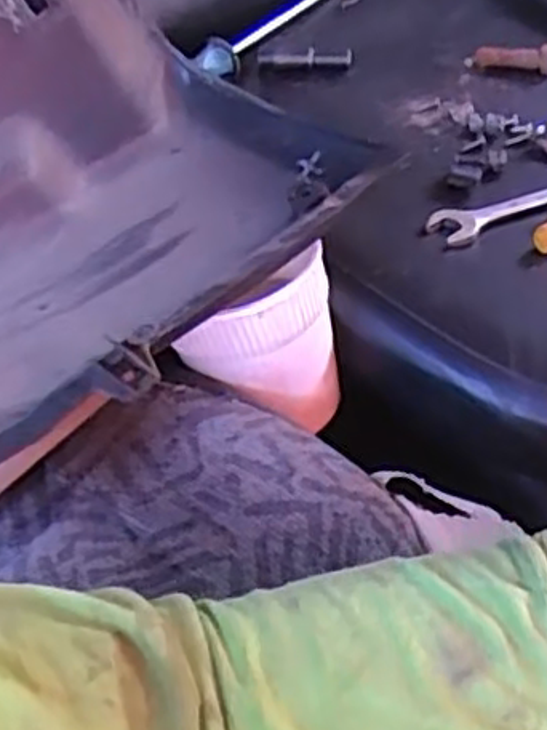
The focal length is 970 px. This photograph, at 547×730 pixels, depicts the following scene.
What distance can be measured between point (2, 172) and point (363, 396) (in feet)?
0.727

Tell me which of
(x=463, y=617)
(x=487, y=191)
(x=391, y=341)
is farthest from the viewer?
(x=487, y=191)

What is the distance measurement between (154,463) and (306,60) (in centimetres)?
34.3

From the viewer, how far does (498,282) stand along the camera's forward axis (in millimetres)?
511

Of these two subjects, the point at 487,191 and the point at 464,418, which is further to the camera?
the point at 487,191

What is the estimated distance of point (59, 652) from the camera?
0.972ft

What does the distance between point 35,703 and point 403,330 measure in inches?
11.39

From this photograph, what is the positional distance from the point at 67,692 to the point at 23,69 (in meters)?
0.346

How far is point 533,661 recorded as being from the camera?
30.0 centimetres

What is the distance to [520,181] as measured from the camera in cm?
57.7

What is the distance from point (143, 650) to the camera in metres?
0.308

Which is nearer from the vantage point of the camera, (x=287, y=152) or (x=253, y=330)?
(x=253, y=330)

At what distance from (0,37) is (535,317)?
307 millimetres

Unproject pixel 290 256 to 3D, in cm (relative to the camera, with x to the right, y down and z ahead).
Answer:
(0.9, -5.2, 46.5)

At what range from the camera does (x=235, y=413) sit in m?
0.464

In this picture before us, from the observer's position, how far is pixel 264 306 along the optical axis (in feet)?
1.509

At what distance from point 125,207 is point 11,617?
0.280 m

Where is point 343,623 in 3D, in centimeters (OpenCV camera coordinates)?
(2.3, 8.4, 31.8)

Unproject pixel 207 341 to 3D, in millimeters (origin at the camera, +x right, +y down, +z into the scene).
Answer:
(-31, -11, 476)

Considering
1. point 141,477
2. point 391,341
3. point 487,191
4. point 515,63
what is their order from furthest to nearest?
1. point 515,63
2. point 487,191
3. point 391,341
4. point 141,477

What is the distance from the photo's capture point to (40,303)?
0.490 meters

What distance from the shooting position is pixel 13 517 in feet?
1.566

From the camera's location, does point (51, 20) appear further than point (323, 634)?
Yes
